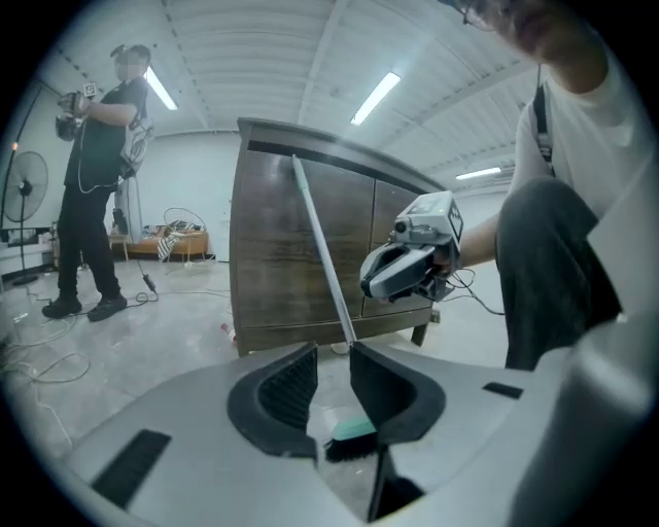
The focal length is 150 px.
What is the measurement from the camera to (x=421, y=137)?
2.573 m

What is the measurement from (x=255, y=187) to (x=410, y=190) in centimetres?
52.1

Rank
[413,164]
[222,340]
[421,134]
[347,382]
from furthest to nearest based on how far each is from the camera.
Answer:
[413,164]
[421,134]
[222,340]
[347,382]

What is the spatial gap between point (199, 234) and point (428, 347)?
11.626 feet

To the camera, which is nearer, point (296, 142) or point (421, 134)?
point (296, 142)

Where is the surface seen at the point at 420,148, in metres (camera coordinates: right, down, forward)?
(2.025, -2.769, 2.962)

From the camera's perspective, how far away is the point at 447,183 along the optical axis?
13.394 ft

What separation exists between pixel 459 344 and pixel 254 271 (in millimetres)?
1033

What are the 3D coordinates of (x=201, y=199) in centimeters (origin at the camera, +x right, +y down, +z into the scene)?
(-273.3, -129.1, 240.1)

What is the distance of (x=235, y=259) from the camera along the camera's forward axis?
0.341 meters

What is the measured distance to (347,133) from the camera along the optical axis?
9.315ft

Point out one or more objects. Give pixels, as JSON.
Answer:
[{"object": "person", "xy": [98, 185]}, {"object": "handle", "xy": [323, 256]}]

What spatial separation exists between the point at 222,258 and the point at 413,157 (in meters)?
5.022

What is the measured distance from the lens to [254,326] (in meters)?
0.386

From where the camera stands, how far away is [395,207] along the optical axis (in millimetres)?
491

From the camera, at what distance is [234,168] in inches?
100.43

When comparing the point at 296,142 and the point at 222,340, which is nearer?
the point at 296,142

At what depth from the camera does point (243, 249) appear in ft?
1.136
